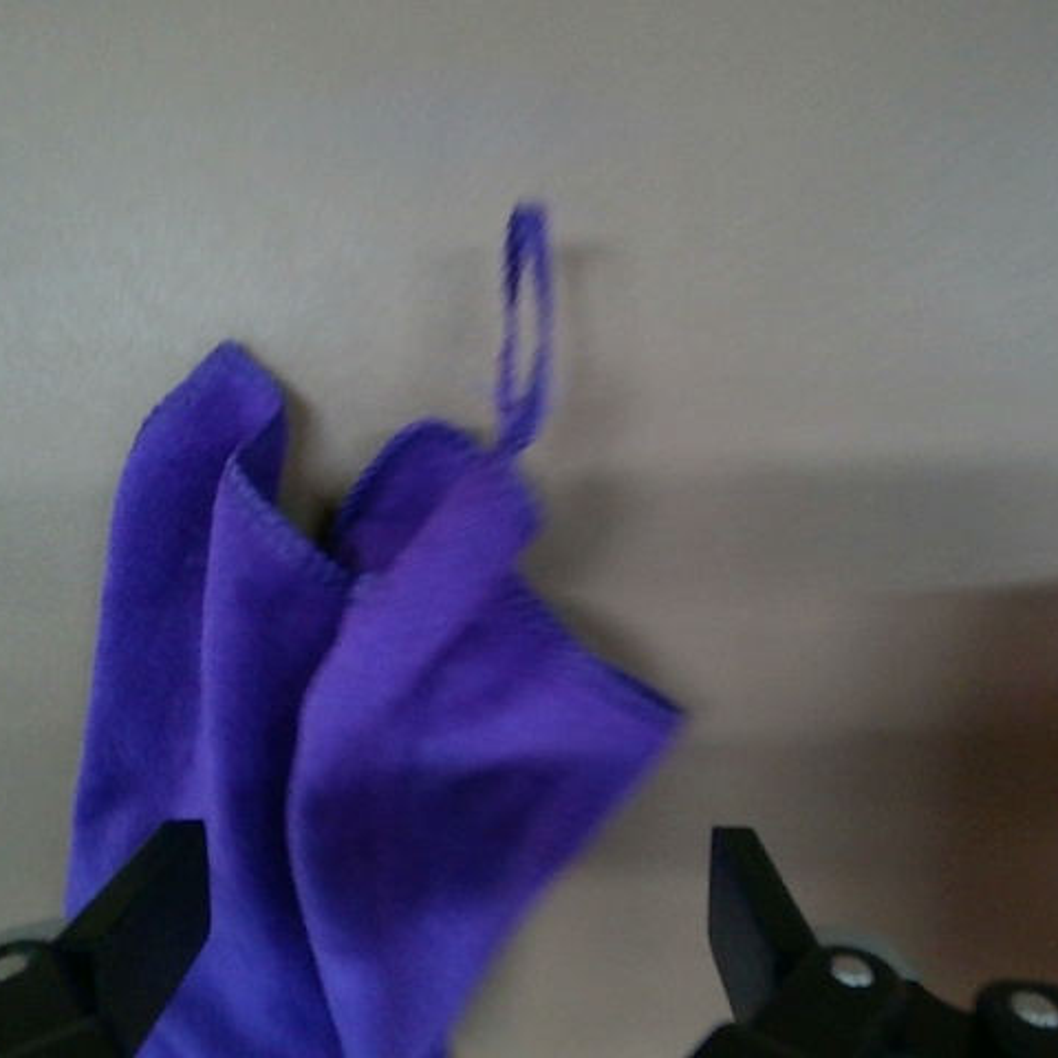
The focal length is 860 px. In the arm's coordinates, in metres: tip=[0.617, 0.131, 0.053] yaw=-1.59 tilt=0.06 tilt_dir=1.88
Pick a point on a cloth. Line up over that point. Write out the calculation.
Cloth: at (393, 739)
Where the gripper would land: (483, 772)
Gap right in the picture ≈ -0.019 m
Gap up in the picture ≈ 0.011 m
Picture right, in the arm's axes = (cos(yaw), sin(yaw)) = (cos(-1.59), sin(-1.59)) = (-0.019, -1.000)
Picture up, in the arm's axes = (-sin(yaw), cos(yaw)) = (1.000, -0.019)
Move = gap right × picture right + gap up × picture up = -0.019 × (-0.019, -1.000) + 0.011 × (1.000, -0.019) = (0.011, 0.019) m
Goal = tip + move = (0.617, 0.131) + (0.011, 0.019) = (0.628, 0.150) m
Distance to move = √(0.011² + 0.019²) = 0.022 m
Lined up before moving (within 0.02 m)? 0.022 ≥ 0.02, so no
